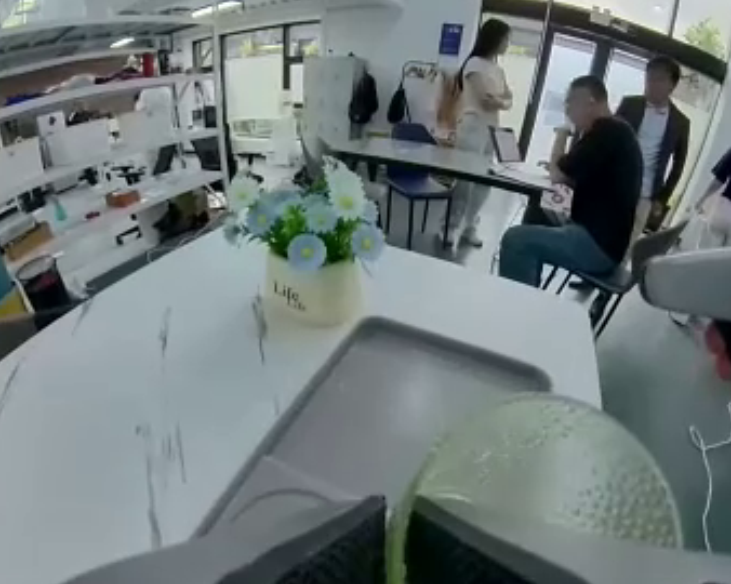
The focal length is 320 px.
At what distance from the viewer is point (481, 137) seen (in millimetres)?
1985

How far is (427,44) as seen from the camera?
13.772 feet

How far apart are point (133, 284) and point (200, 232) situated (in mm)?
2296

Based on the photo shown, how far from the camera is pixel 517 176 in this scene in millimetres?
1430

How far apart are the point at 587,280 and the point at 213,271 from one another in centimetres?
152.5

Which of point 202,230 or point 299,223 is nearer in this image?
point 299,223

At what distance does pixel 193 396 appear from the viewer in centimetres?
29.4

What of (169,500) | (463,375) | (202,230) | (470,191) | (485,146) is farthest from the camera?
(202,230)

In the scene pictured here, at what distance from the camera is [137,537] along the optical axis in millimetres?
175

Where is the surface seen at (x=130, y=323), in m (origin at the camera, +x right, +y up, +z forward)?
(-0.311, -0.033, 0.385)

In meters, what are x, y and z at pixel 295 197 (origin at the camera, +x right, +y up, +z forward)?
(-0.075, 0.101, 0.348)

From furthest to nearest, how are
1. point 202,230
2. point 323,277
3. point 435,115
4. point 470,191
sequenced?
1. point 435,115
2. point 202,230
3. point 470,191
4. point 323,277

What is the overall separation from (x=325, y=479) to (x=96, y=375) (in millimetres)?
292

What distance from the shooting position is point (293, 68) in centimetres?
549.7

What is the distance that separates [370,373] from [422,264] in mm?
285

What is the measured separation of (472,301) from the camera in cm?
46.7

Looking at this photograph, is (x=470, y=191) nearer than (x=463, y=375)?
No

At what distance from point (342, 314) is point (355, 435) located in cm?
17.0

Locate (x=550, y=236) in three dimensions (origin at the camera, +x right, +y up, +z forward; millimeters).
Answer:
(825, 267, 1353)

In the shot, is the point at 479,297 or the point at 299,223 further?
the point at 479,297

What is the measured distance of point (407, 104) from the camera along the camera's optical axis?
457.8cm

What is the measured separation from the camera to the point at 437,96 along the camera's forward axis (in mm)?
4213

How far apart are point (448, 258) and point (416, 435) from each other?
218.2 centimetres
